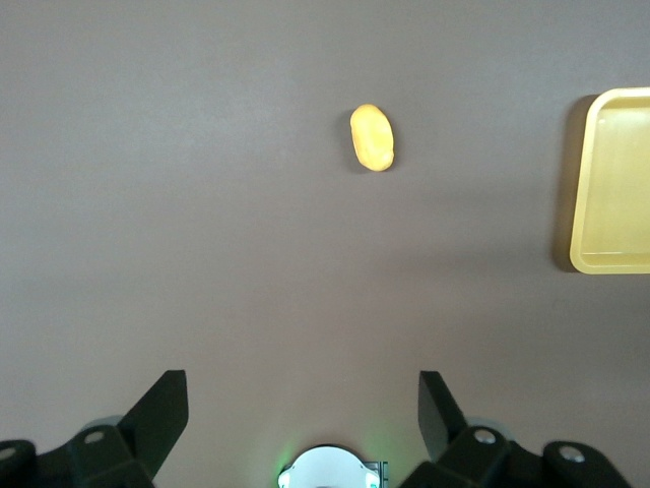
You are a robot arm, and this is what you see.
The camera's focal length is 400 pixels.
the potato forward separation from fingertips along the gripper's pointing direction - 15.3 inches
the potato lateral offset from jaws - right 2.8 inches
